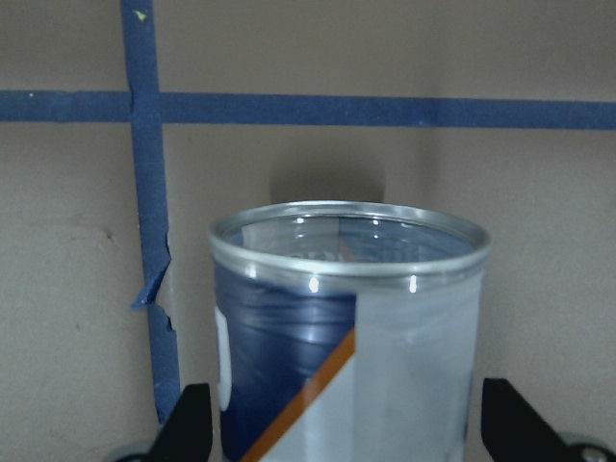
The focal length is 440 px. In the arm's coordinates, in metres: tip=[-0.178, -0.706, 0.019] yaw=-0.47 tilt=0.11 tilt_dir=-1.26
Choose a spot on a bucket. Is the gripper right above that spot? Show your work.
Bucket: at (347, 300)
Where the gripper would land: (337, 371)
Offset right in the picture ≈ -0.005 m (measured in the arm's xy plane; from this camera angle, the point appears right of the landing spot)
Offset up in the picture ≈ 0.050 m
Picture right, in the arm's axes = (cos(yaw), sin(yaw)) = (cos(-0.47), sin(-0.47)) = (0.892, -0.453)
Picture up, in the arm's axes = (-sin(yaw), cos(yaw)) = (0.453, 0.892)
Move = offset right × picture right + offset up × picture up = -0.005 × (0.892, -0.453) + 0.050 × (0.453, 0.892) = (0.018, 0.047) m
Goal = tip + move = (-0.178, -0.706) + (0.018, 0.047) = (-0.160, -0.659) m
Distance to move = √(0.018² + 0.047²) = 0.050 m
Lined up (within 0.02 m)? 0.050 ≥ 0.02, so no
